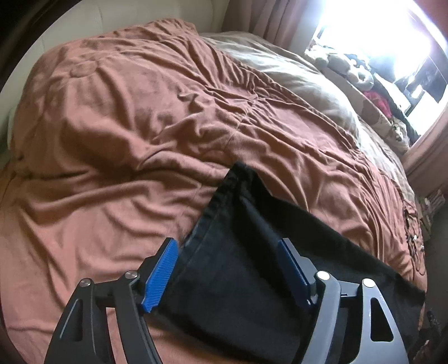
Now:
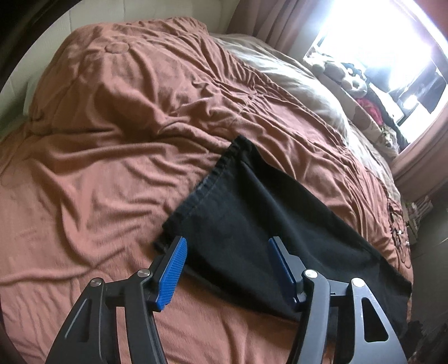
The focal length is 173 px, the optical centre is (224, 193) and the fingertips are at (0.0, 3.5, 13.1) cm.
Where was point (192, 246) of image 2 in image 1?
[185, 314]
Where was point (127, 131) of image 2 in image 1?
[104, 170]
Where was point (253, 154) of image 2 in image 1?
[255, 185]
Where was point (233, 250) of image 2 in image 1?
[231, 311]
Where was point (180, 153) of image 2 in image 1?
[167, 191]
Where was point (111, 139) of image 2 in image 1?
[87, 182]
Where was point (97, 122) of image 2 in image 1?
[69, 166]
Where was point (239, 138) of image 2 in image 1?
[237, 165]
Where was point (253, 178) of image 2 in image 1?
[254, 218]
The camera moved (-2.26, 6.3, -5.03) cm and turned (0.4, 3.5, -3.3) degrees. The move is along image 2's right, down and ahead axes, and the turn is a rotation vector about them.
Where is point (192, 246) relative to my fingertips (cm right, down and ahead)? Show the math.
Match in image 1: (185, 314)
Lens distortion: too large to triangulate
Depth: about 20.4 cm
Right of the camera: about -3.9 cm
Down from the camera: about 6.5 cm
Offset = (right, down, depth) - fingertips = (-3.9, 6.5, 20.4) - (0.0, 3.5, 13.1) = (-3.9, 3.0, 7.3) cm
Is that point where the fingertips would close? no
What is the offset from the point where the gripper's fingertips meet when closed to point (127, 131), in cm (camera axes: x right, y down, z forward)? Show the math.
Match in image 1: (104, 170)
Lens distortion: too large to triangulate
Depth: about 24.5 cm
Right of the camera: about -16.5 cm
Down from the camera: about -10.6 cm
Offset = (right, down, depth) - fingertips = (-16.5, -10.6, 24.5) - (0.0, 3.5, 13.1) = (-16.5, -14.1, 11.4) cm
Is that point where the fingertips would close? no
